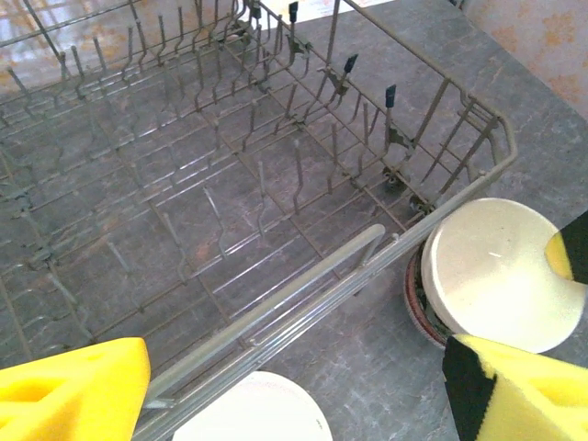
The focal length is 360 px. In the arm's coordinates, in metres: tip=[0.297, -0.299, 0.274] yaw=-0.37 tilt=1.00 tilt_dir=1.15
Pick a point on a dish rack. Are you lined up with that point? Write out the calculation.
Dish rack: at (207, 186)
Spot straight below the gripper: (275, 411)
Gap right in the image: about -0.086 m
Gap up in the image: about 0.242 m
Image right, in the arm's axes = (cos(yaw), sin(yaw)) = (cos(-0.37), sin(-0.37)) = (0.932, -0.362)
Image up, in the arm's axes = (-sin(yaw), cos(yaw)) = (0.362, 0.932)
Move = gap right * image right + gap up * image up = -0.086 * (0.932, -0.362) + 0.242 * (0.362, 0.932) = (0.007, 0.257) m
Goal = tip + move = (0.297, -0.299) + (0.007, 0.257) = (0.304, -0.042) m
Length of the move = sqrt(0.007^2 + 0.257^2) = 0.257 m
Lined up (within 0.02 m)? 0.257 >= 0.02, so no
